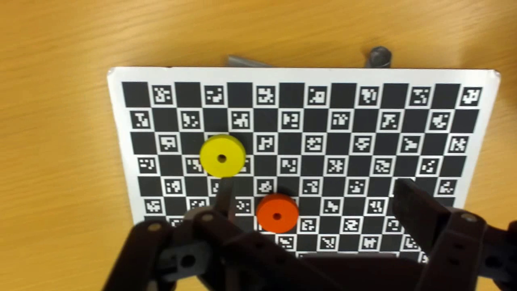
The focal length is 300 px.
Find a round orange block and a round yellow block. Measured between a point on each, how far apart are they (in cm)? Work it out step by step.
Round orange block: at (277, 208), depth ≈ 25.4 cm
Round yellow block: at (221, 152), depth ≈ 23.6 cm
Difference in the image plane ≈ 6.6 cm
Depth difference = 25.4 - 23.6 = 1.8 cm
Distance = sqrt(difference in the image plane^2 + depth difference^2) = sqrt(6.6^2 + 1.8^2) = 6.8 cm
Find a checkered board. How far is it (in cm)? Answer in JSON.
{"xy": [341, 129], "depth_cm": 24.0}
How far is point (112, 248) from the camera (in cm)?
29.1
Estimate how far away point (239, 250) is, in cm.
8.9
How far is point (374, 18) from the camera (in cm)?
23.2
